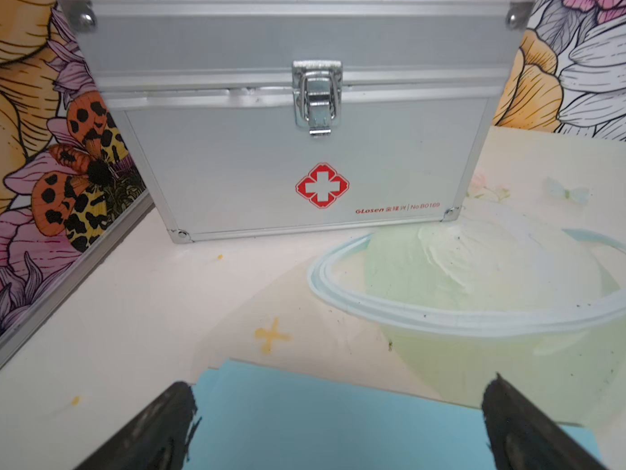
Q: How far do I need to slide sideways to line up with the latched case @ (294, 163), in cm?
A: 3.3 cm left or so.
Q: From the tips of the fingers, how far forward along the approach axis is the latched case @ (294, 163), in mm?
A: 141 mm more.
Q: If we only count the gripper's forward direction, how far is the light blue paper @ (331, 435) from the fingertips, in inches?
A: Approximately 1.3 in.
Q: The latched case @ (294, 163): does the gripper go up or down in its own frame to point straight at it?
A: It's up.
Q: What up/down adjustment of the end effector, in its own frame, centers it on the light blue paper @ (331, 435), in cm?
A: Shift 7.4 cm down.
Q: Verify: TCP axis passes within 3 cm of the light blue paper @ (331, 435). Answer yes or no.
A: No.
